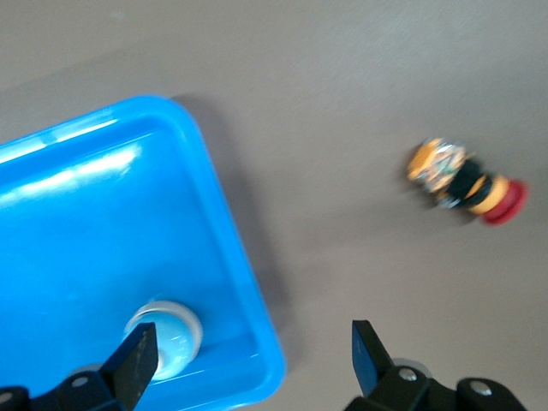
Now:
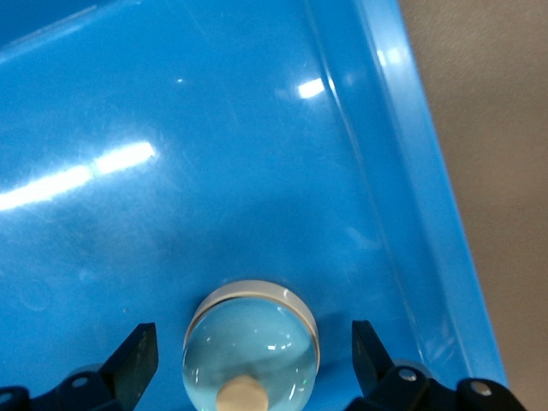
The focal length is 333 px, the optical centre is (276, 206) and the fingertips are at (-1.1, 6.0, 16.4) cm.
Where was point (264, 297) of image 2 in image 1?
[169, 311]
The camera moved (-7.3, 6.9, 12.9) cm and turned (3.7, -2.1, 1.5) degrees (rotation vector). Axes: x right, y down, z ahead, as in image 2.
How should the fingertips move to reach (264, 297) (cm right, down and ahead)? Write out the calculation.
Same point in image 1: (169, 311)
Lens distortion: small
With the camera's turn undone = (169, 311) rotated by (-3.7, 2.1, -1.5) degrees = (183, 337)
Parallax in x = 183 - 264 = -81 px
Pixels from centre = 183 - 276 = -93 px
Depth = (focal length · move right - pixels from centre · move ahead) / parallax = (333 · (-7.3) - (-93) · 12.9) / (-81) = (-2430.9 - (-1199.7)) / (-81) = -1231.2 / (-81) = 15.2 cm
Right of the camera = (x - centre x) · depth / focal length = (264 - 276) · 15.2 / 333 = -0.5 cm
Down from the camera = (y - centre y) · depth / focal length = (297 - 206) · 15.2 / 333 = 4.2 cm
Offset = (right, down, depth) - fingertips = (-0.5, 4.2, 15.2) - (-1.1, 6.0, 16.4) = (0.6, -1.8, -1.2) cm
Would closing now pinch that exact spot? no
